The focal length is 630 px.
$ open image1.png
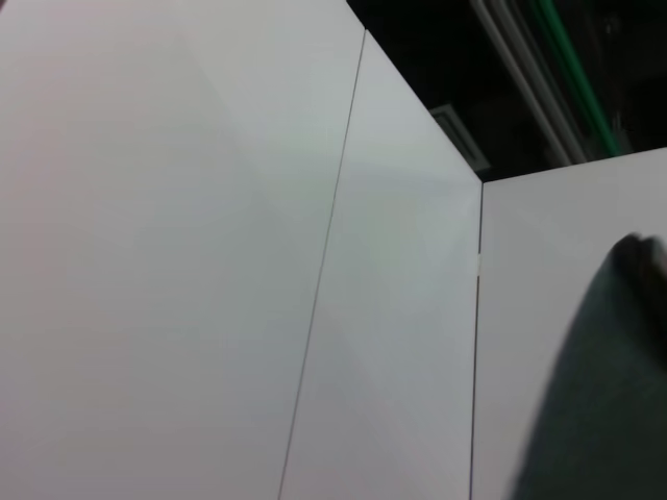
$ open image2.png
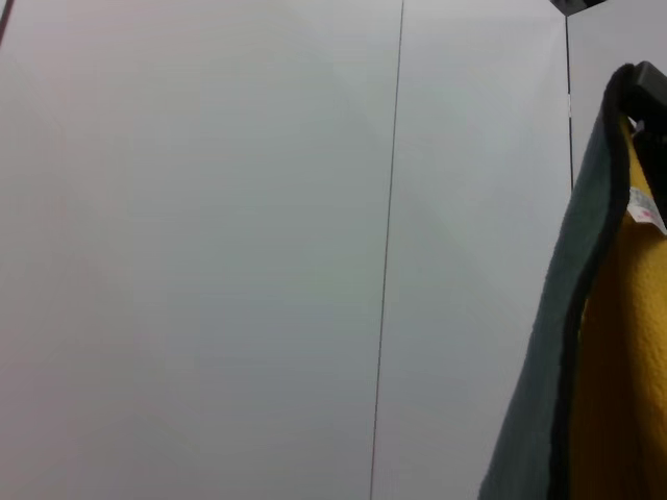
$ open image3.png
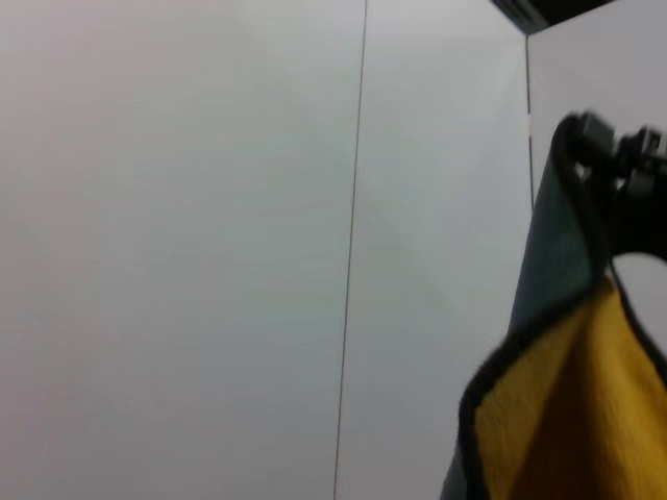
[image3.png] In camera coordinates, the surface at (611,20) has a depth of 1013 mm.
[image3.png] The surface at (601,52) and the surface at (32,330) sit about 930 mm from each other.
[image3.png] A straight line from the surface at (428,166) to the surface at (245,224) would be 322 mm long.
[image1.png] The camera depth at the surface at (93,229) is 454 mm.
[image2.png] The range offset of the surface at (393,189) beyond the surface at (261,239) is 137 mm.
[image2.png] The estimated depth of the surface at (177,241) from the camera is 473 mm.
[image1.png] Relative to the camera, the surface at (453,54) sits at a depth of 2672 mm.
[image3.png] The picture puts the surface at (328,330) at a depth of 599 mm.
